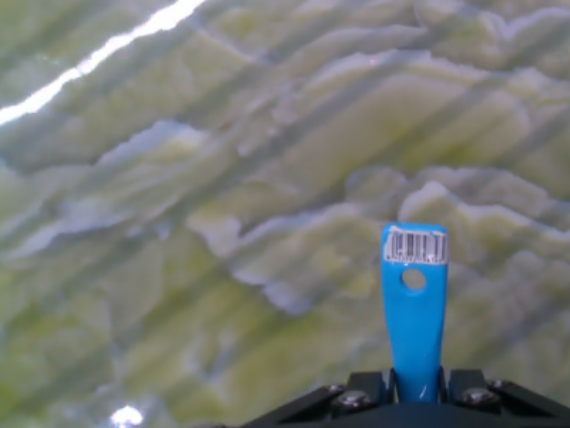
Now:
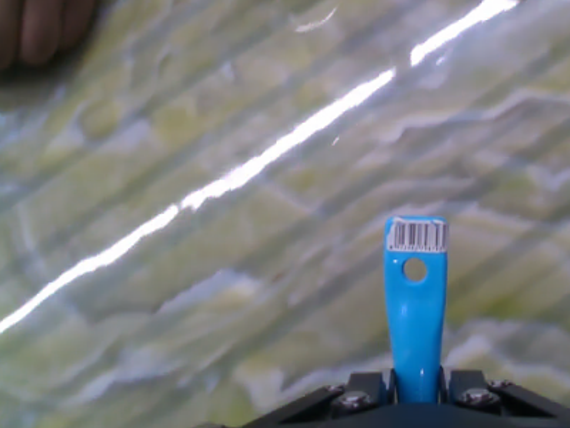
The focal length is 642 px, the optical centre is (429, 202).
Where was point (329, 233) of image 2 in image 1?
[276, 81]
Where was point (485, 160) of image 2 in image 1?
[438, 6]
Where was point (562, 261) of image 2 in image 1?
[513, 110]
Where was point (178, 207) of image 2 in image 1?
[105, 52]
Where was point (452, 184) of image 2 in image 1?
[404, 33]
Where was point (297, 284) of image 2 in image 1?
[245, 135]
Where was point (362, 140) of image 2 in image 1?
out of view
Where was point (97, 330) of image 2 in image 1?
[31, 182]
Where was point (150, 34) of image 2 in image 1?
out of view
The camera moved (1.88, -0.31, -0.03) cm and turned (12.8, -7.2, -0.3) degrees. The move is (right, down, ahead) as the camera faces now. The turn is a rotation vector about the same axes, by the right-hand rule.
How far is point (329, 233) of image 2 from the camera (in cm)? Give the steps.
In image 1: (276, 81)
Lens distortion: small
Corrected for the turn = (276, 81) rotated by (-12.8, 7.2, 0.3) degrees = (362, 226)
Parallax in x = 362 - 329 = 33 px
Pixels from centre = 362 - 429 = -67 px
Depth = (focal length * move right - pixels from centre * move ahead) / parallax = (642 * 1.88 - (-67) * (-0.03)) / 33 = (1206.96 - 2.01) / 33 = 1204.95 / 33 = 36.5 cm
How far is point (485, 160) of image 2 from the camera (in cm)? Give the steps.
In image 1: (438, 6)
Lens distortion: small
Corrected for the turn = (438, 6) rotated by (-12.8, 7.2, 0.3) degrees = (518, 154)
Parallax in x = 518 - 485 = 33 px
Pixels from centre = 518 - 429 = 89 px
Depth = (focal length * move right - pixels from centre * move ahead) / parallax = (642 * 1.88 - 89 * (-0.03)) / 33 = (1206.96 - (-2.67)) / 33 = 1209.63 / 33 = 36.7 cm
